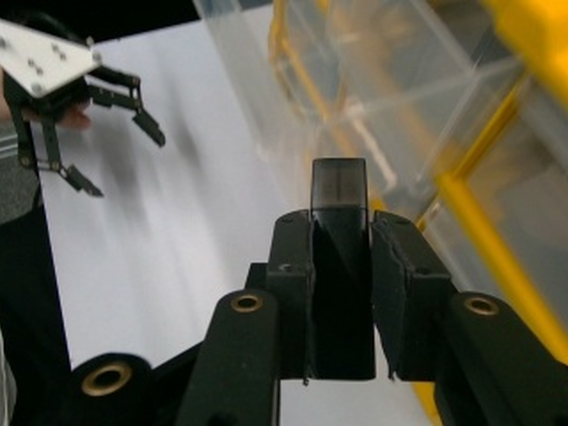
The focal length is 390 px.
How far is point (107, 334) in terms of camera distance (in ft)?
1.24

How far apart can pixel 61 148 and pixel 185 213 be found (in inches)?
7.16

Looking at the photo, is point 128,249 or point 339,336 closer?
point 339,336

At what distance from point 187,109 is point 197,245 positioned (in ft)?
0.62

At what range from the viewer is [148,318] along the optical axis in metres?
0.38

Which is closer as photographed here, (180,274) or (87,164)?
(180,274)

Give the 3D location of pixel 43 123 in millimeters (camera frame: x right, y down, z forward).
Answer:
(-216, -81, 356)

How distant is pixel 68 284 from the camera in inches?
15.77

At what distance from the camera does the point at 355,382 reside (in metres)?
0.35

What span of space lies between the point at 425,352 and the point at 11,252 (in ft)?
1.75

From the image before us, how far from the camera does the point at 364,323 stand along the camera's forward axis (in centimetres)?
8.4

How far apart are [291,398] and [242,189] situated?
8.86 inches

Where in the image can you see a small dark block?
[339,258]

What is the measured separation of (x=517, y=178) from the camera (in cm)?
16.3

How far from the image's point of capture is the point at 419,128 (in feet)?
0.50

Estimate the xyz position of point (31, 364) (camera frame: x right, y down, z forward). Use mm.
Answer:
(-268, 161, 421)

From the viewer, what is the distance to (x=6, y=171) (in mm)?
1230
